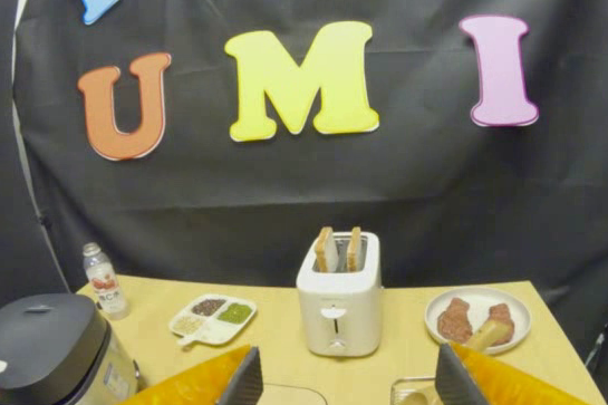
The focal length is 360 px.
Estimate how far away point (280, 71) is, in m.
0.795
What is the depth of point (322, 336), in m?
0.550
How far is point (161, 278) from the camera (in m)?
0.951
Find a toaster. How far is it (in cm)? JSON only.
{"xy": [341, 296], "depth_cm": 52.2}
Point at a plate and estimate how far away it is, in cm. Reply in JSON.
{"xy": [481, 296], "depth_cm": 67.6}
